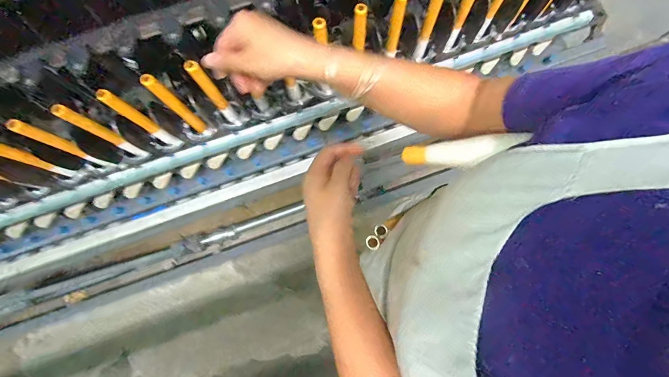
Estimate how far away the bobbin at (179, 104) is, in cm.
58.7
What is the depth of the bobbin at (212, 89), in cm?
59.3
